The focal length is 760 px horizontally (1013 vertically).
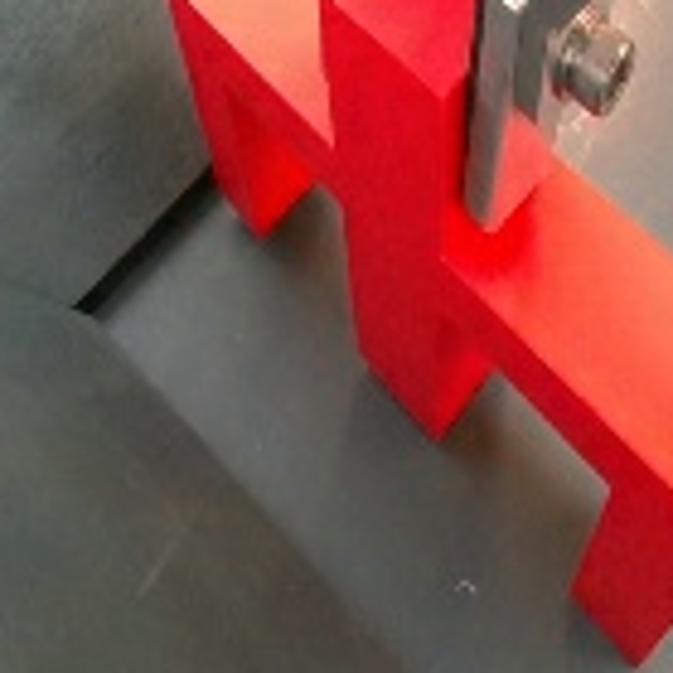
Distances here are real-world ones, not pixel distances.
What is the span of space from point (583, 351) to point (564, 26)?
0.052m

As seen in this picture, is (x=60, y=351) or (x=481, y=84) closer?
(x=481, y=84)

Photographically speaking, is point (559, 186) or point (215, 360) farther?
point (215, 360)

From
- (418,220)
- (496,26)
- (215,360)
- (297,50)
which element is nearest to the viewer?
(496,26)

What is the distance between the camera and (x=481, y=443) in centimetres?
20.5

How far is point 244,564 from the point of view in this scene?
6.98 inches

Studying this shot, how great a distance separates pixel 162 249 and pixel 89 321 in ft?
0.106

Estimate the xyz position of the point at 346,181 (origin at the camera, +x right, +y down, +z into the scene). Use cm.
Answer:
(0.2, -2.7, 17.3)

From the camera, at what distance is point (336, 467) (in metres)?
0.207

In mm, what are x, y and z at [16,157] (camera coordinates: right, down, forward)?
(-92, -39, 221)

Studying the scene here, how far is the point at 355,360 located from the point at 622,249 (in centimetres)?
8.7

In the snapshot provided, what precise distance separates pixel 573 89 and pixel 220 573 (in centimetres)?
10.7

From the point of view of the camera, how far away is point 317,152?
0.181 metres

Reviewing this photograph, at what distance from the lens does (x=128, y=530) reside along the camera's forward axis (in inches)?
6.57

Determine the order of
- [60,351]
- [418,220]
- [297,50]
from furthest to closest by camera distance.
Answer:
[60,351]
[297,50]
[418,220]

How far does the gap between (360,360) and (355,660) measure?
0.225 feet

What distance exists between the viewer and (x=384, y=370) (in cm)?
20.9

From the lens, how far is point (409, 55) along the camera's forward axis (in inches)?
5.15

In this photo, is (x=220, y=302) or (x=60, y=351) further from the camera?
(x=220, y=302)

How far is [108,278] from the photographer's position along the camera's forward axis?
9.56 inches

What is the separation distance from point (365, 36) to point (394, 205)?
33 millimetres

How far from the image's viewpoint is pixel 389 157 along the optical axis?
0.151 metres

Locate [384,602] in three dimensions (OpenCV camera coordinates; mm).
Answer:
(12, 49, 191)
